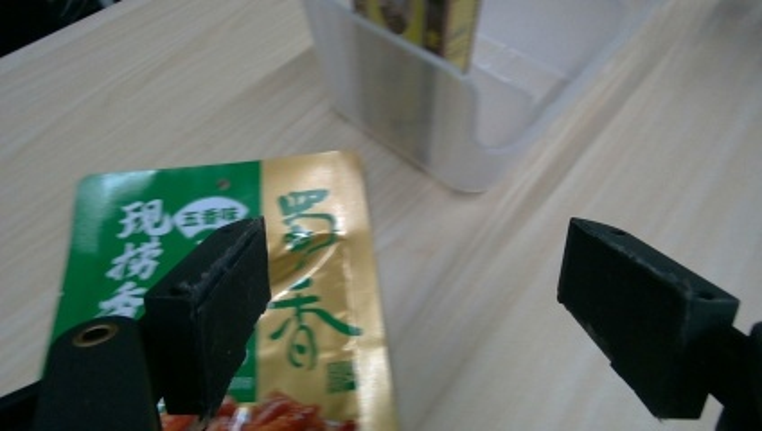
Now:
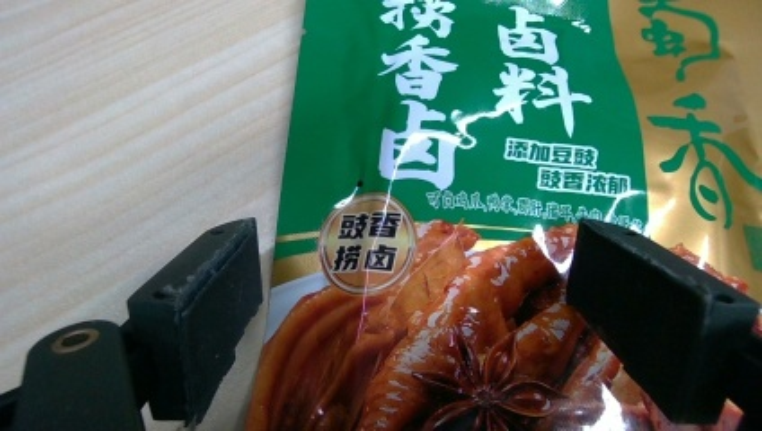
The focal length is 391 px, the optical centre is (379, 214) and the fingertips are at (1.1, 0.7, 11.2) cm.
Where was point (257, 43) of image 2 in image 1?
[38, 302]
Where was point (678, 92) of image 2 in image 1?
[294, 279]
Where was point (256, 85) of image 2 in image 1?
[32, 333]
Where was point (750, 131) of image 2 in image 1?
[346, 291]
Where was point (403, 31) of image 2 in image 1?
[117, 281]
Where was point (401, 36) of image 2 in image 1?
[115, 285]
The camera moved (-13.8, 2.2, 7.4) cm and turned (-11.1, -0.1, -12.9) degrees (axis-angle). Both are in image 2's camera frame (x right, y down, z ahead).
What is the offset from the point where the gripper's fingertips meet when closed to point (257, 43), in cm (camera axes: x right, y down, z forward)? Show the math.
Match in image 1: (38, 302)
Lens distortion: small
Without the rotation = (38, 302) rotated by (11.1, 0.1, 12.9) degrees = (39, 148)
Disparity in x = 39 − 257 = -218 px
Pixels from centre = 39 − 379 = -340 px
Depth = (focal length × move right − pixels from centre × move ahead) / disparity = (391 × (-13.8) − (-340) × 7.4) / (-218) = (-5395.8 − (-2516)) / (-218) = -2879.8 / (-218) = 13.2 cm
Right of the camera = (x − centre x) × depth / focal length = (257 − 379) × 13.2 / 391 = -4.1 cm
Down from the camera = (y − centre y) × depth / focal length = (43 − 214) × 13.2 / 391 = -5.8 cm
From the fingertips = (right, down, depth) − fingertips = (-4.1, -5.8, 13.2) − (1.1, 0.7, 11.2) = (-5.2, -6.5, 2.0) cm
If I closed now, would that point be between the fingertips? no
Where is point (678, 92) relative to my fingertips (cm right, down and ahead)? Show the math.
Match in image 1: (294, 279)
Lens distortion: small
Without the rotation = (294, 279) rotated by (11.1, 0.1, 12.9) degrees = (292, 183)
Disparity in x = 292 − 678 = -386 px
Pixels from centre = 292 − 379 = -87 px
Depth = (focal length × move right − pixels from centre × move ahead) / disparity = (391 × (-13.8) − (-87) × 7.4) / (-386) = (-5395.8 − (-643.8)) / (-386) = -4752 / (-386) = 12.3 cm
Right of the camera = (x − centre x) × depth / focal length = (678 − 379) × 12.3 / 391 = 9.4 cm
Down from the camera = (y − centre y) × depth / focal length = (92 − 214) × 12.3 / 391 = -3.8 cm
From the fingertips = (right, down, depth) − fingertips = (9.4, -3.8, 12.3) − (1.1, 0.7, 11.2) = (8.3, -4.5, 1.1) cm
If I closed now, would that point be between the fingertips? no
